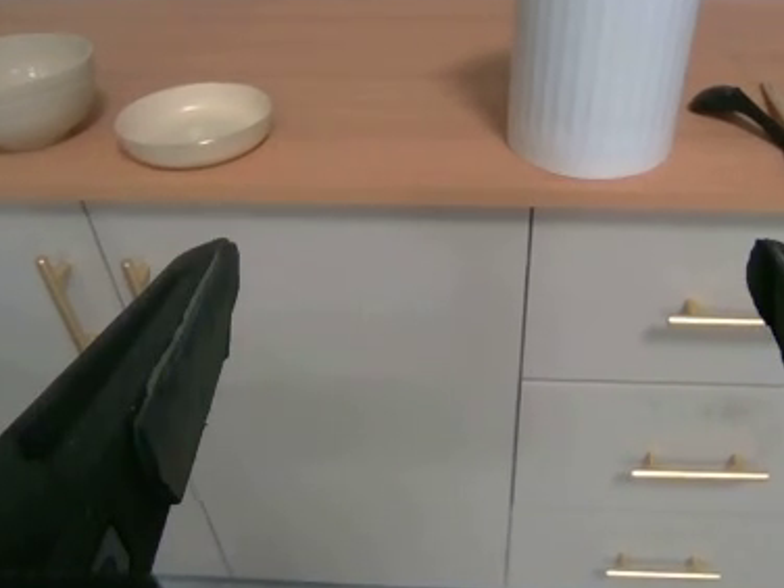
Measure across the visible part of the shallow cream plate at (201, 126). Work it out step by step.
Actual size ≈ 13.2 cm
Edge pixels: (115, 126), (270, 126)
Apparent size = 270 - 115 = 155 px
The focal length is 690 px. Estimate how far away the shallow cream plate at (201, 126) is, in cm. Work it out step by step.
Depth = focal length × actual size / apparent size = 690 × 13.2 / 155 = 58.8 cm
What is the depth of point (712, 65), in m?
0.724
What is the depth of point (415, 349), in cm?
65.9
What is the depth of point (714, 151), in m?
0.569
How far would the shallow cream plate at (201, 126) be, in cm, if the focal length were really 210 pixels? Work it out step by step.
Depth = focal length × actual size / apparent size = 210 × 13.2 / 155 = 17.9 cm
